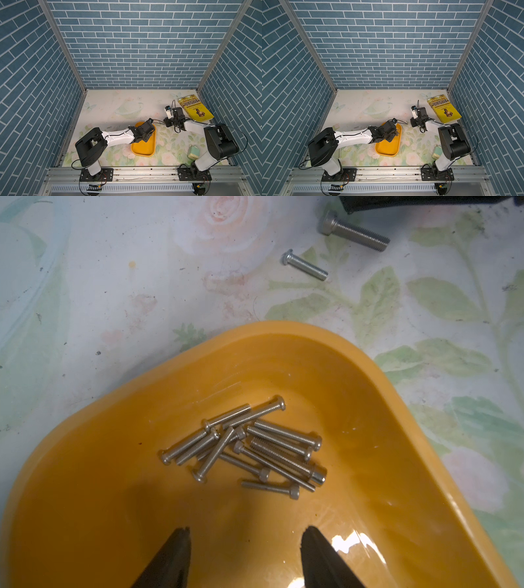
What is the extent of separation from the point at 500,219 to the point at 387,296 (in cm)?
9.6

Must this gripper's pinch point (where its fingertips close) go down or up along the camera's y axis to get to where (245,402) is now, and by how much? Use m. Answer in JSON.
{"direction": "up", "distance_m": 0.049}

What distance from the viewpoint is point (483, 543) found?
7.5cm

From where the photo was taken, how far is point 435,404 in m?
0.150

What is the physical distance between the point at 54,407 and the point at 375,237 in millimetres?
259

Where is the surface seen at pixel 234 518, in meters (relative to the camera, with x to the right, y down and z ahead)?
(-0.018, 0.074, 0.132)

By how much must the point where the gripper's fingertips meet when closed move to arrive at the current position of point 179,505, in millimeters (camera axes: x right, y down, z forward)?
(-45, 12, 42)

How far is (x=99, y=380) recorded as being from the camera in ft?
0.501

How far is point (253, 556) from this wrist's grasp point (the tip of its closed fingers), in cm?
5.2

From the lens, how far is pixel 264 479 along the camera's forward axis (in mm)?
134

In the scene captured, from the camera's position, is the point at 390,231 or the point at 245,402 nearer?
the point at 245,402

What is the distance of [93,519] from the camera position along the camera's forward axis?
0.361 ft

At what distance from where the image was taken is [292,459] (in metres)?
0.137

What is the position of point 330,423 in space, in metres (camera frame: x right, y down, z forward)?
(0.041, 0.019, 0.138)

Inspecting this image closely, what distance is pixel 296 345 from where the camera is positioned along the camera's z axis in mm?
102

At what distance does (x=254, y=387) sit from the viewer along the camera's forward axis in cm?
14.1

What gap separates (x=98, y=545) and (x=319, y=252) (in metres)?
0.228

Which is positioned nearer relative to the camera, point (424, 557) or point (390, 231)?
point (424, 557)

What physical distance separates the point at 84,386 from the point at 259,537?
0.516ft

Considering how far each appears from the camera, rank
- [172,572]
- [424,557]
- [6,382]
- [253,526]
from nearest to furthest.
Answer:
1. [172,572]
2. [424,557]
3. [253,526]
4. [6,382]

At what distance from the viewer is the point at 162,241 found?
176 mm

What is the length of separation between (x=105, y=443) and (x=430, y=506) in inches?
5.74

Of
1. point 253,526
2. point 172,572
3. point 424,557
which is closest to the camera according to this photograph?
point 172,572

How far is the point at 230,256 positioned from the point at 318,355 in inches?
4.67

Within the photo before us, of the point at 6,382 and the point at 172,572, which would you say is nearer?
the point at 172,572

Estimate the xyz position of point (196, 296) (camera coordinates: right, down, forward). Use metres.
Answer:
(-0.050, -0.066, 0.166)

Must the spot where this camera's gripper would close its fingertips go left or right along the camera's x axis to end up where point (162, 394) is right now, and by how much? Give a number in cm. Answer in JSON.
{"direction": "left", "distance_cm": 4.1}
